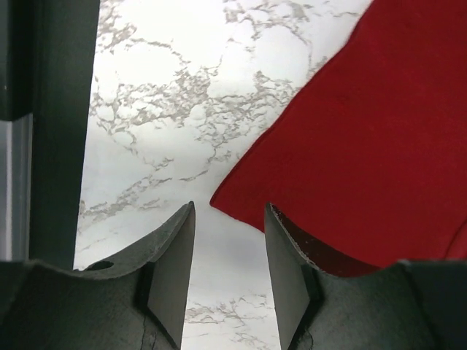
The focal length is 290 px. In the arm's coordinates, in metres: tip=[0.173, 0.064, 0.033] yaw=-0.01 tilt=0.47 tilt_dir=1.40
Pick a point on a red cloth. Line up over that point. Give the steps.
Red cloth: pixel (362, 160)
Spot straight below the gripper: (225, 193)
Error right in the picture ≈ 0.079 m
Error up in the picture ≈ 0.021 m
Picture right, in the arm's axes = (cos(yaw), sin(yaw)) = (cos(-0.01), sin(-0.01)) = (1.000, -0.010)
Picture up, in the arm's axes = (-sin(yaw), cos(yaw)) = (0.010, 1.000)
Move = error right × picture right + error up × picture up = 0.079 × (1.000, -0.010) + 0.021 × (0.010, 1.000) = (0.079, 0.020) m
Goal = tip + move = (0.173, 0.064) + (0.079, 0.020) = (0.252, 0.084) m
Length of the move = √(0.079² + 0.020²) = 0.081 m
Lined up already (within 0.02 m)? 0.081 ≥ 0.02, so no
